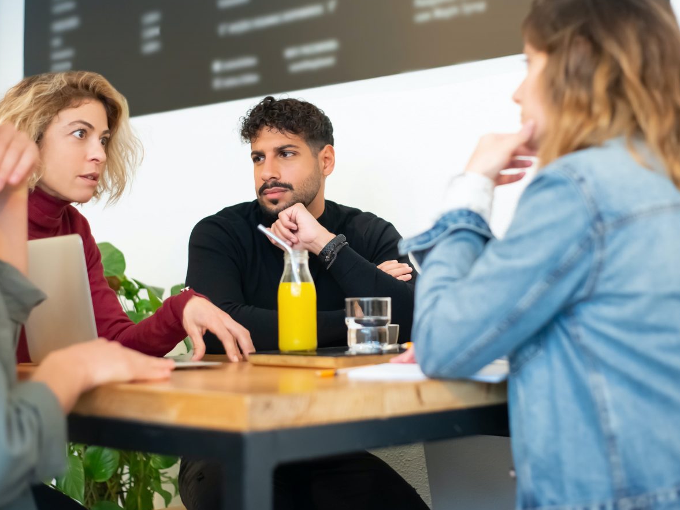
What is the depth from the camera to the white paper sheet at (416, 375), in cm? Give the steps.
Edge pixels: (347, 377), (508, 370)
Physical size across the view ~ 21.4 cm
Size in pixels = sqrt((508 - 347)**2 + (377 - 370)**2) = 161 px
Focal length ~ 840 px
Depth = focal length * physical size / size in pixels = 840 * 21.4 / 161 = 111.7 cm
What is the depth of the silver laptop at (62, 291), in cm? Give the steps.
Edge pixels: (45, 238), (63, 348)
Physical size across the view ~ 20.2 cm
Size in pixels = sqrt((63 - 45)**2 + (348 - 238)**2) = 111 px
Depth = focal length * physical size / size in pixels = 840 * 20.2 / 111 = 152.9 cm
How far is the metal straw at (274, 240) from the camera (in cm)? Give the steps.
Edge pixels: (257, 225), (292, 253)
Physical size across the view ~ 9.2 cm
Size in pixels = sqrt((292 - 257)**2 + (253 - 225)**2) = 45 px
Depth = focal length * physical size / size in pixels = 840 * 9.2 / 45 = 171.7 cm
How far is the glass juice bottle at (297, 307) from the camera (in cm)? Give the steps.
Edge pixels: (295, 249), (298, 351)
Physical size across the view ~ 19.9 cm
Size in pixels = sqrt((298 - 295)**2 + (351 - 249)**2) = 102 px
Depth = focal length * physical size / size in pixels = 840 * 19.9 / 102 = 163.9 cm
